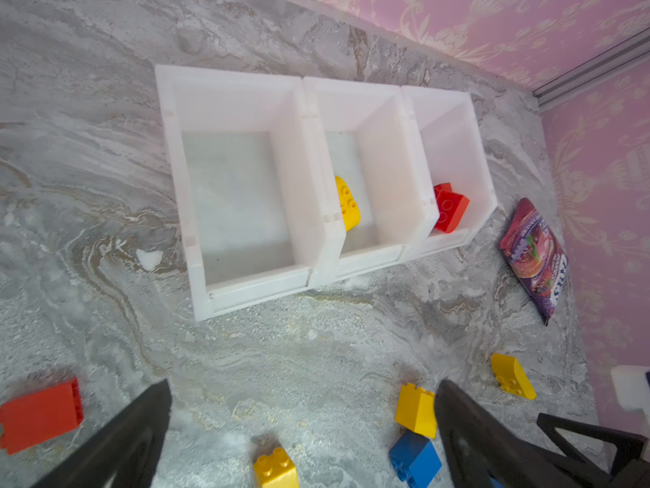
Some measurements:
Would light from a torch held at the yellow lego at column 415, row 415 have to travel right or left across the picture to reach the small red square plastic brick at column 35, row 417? left
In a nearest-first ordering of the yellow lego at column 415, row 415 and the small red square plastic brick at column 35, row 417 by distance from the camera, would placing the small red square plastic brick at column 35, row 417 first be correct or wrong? correct
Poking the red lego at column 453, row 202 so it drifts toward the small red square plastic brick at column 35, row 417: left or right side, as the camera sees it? right
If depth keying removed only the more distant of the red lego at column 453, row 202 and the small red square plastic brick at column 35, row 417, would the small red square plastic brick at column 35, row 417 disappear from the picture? no
